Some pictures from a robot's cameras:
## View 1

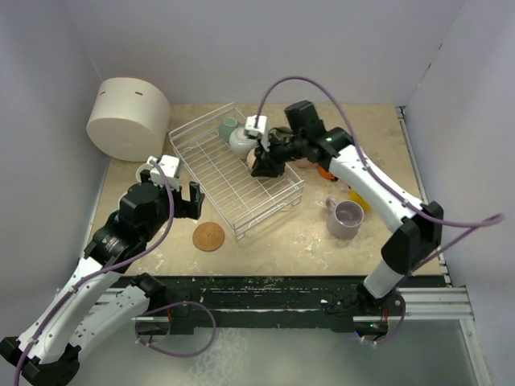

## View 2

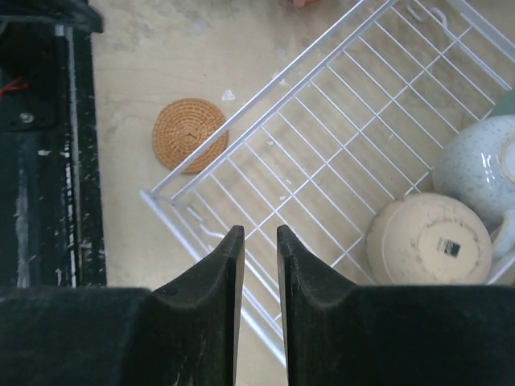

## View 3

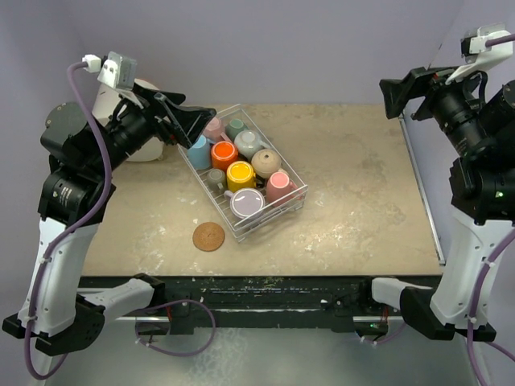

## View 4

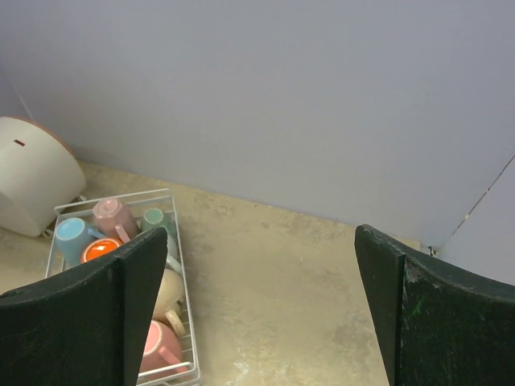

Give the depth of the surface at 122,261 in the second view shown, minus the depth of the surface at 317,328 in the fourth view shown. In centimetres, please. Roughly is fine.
-28 centimeters
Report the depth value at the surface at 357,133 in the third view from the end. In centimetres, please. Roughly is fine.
about 39 centimeters
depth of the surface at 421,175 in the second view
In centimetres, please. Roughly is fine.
about 38 centimeters
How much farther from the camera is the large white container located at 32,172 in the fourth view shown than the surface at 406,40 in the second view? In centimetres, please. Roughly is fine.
27 centimeters
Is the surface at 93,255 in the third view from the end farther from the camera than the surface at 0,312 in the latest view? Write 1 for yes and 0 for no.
1
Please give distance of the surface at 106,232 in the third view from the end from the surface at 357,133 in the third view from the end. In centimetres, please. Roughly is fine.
about 34 centimeters
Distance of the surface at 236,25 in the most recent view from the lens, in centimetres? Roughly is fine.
about 59 centimeters
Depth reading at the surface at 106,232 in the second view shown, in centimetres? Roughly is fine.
about 40 centimeters
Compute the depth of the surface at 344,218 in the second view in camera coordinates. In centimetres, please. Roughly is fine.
about 38 centimeters
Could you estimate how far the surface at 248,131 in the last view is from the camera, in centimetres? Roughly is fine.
about 75 centimeters
